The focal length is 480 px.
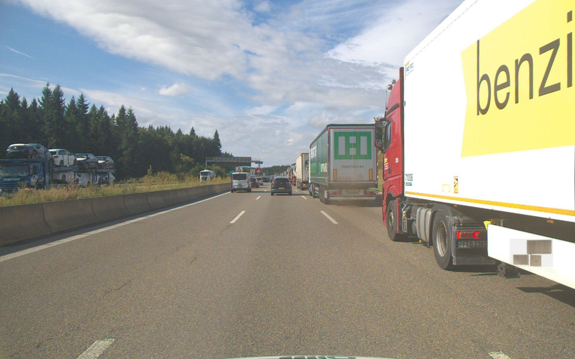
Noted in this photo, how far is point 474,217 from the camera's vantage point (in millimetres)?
7619

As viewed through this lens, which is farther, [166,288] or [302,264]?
[302,264]

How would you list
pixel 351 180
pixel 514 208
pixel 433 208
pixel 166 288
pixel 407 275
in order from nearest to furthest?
pixel 514 208
pixel 166 288
pixel 407 275
pixel 433 208
pixel 351 180

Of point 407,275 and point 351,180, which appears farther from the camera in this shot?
point 351,180

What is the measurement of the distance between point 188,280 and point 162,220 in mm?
10564

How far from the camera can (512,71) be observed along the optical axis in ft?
18.7

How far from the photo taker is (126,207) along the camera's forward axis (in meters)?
20.5

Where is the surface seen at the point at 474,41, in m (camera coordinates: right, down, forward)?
(2.58, -1.83, 6.84)

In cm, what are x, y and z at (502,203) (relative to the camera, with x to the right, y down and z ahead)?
(271, 33, 625)

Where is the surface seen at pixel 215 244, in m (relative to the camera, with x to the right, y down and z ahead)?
(-1.78, 1.51, 11.20)

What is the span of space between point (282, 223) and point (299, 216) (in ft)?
8.95

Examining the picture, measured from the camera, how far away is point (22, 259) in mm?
9106

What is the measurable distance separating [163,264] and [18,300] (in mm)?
2748

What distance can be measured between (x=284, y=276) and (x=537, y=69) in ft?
14.6

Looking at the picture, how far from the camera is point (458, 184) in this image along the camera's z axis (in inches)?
290

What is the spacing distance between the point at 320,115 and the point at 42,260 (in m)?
17.4

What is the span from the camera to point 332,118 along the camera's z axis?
2430cm

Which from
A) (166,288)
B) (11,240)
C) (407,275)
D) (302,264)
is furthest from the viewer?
(11,240)

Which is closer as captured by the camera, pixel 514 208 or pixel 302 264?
pixel 514 208

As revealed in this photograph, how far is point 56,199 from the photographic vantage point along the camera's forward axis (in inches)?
590

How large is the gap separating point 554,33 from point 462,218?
345 cm

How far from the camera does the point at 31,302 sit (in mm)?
5913

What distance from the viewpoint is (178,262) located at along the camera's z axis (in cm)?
876
